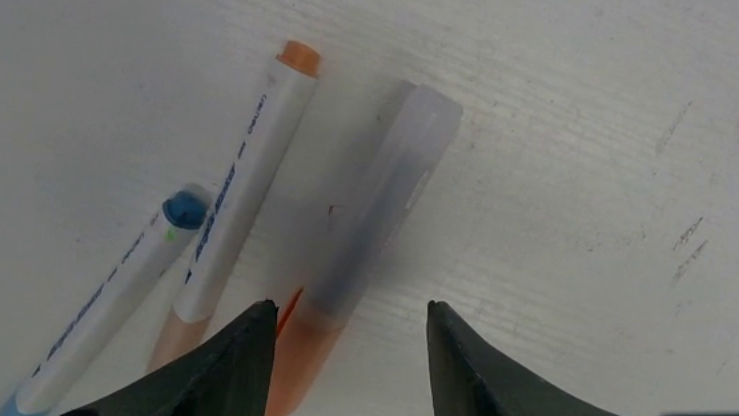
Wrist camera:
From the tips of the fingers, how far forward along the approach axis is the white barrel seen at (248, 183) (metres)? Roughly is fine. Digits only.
0.03
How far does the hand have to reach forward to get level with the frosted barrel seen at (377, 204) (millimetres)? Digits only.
34
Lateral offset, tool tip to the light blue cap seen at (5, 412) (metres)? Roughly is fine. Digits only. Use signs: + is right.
-0.12
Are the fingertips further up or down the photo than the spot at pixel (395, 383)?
Up.
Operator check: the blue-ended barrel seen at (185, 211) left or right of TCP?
left
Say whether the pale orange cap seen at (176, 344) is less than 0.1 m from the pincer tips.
Yes.
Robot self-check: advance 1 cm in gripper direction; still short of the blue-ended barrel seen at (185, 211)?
Yes.
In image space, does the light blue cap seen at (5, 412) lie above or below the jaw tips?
Below.
